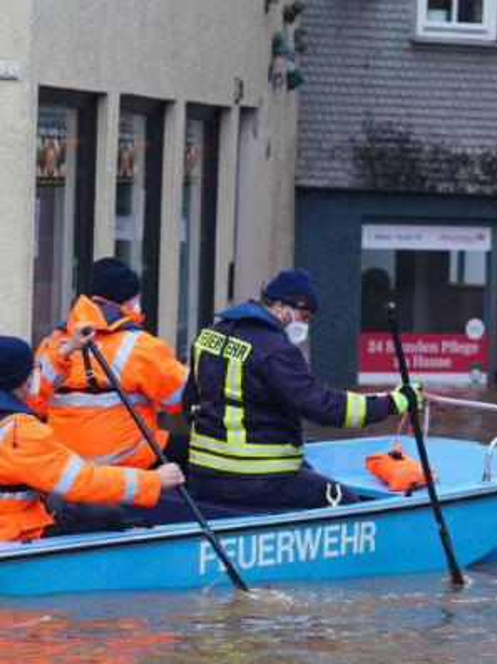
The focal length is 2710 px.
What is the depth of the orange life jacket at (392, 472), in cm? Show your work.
Edges: (376, 452), (420, 489)
Actual size ~ 28.9 cm
Size in pixels = sqrt((420 - 376)**2 + (489 - 452)**2) = 57 px
Distance = focal length * actual size / size in pixels = 2710 * 28.9 / 57 = 1374.0 cm
